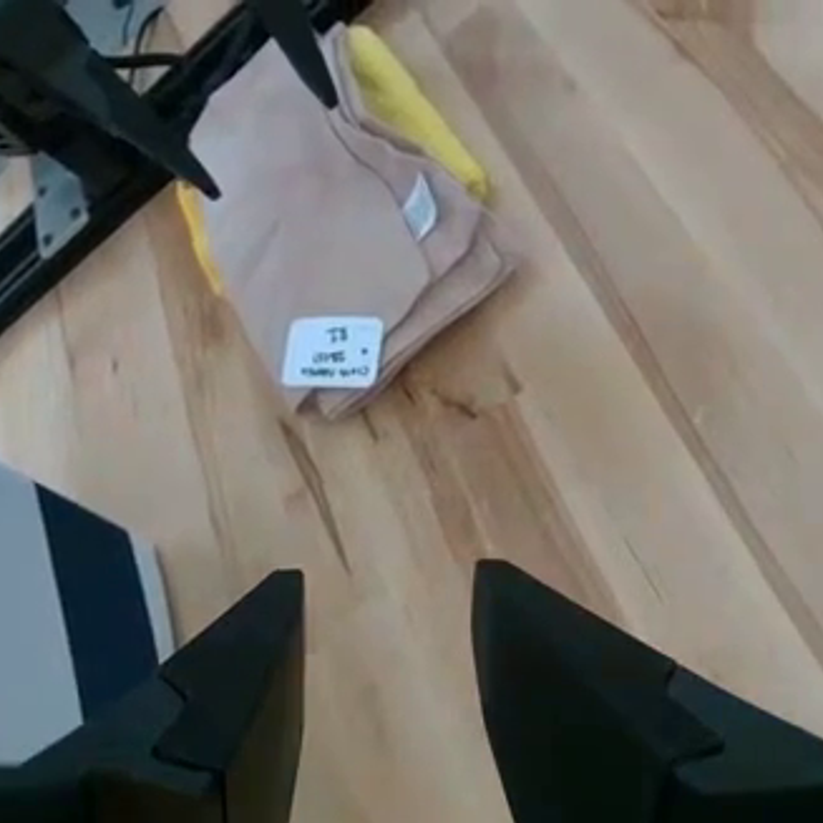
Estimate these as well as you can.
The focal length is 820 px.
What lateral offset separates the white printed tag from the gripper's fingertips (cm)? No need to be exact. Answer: left by 1
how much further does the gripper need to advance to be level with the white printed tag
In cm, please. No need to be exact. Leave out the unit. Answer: 29
